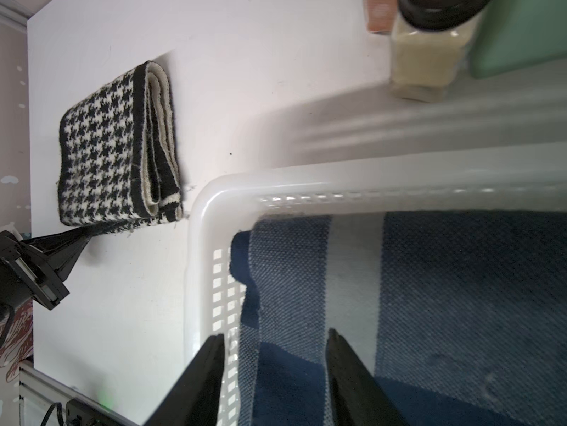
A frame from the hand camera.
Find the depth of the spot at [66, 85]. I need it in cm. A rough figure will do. Approx. 42 cm
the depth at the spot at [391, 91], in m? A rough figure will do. Approx. 0.21 m
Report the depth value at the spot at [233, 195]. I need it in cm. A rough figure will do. Approx. 16 cm
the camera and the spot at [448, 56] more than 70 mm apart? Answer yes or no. Yes
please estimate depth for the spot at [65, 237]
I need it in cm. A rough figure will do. Approx. 33 cm
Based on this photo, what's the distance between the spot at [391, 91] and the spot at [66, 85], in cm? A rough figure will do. Approx. 55 cm
